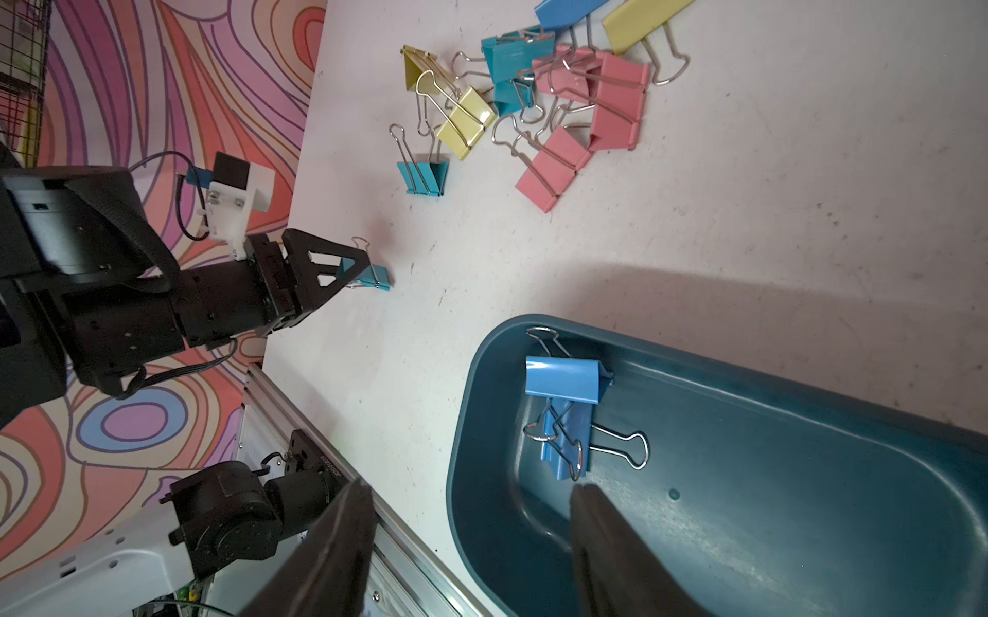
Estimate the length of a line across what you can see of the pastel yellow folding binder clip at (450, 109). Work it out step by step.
Real span ≈ 8.2 cm
Edge pixels: (418, 78), (479, 137)
Apparent span = √((479 − 418)² + (137 − 78)²) = 85 px
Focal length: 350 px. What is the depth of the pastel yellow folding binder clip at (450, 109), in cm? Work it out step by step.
Distance = focal length × real span / apparent span = 350 × 8.2 / 85 = 33.8 cm
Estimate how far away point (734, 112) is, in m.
0.206
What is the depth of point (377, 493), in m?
0.377
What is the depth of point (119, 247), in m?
0.219
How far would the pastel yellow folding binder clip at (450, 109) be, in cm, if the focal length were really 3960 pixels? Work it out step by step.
Distance = focal length × real span / apparent span = 3960 × 8.2 / 85 = 382.0 cm
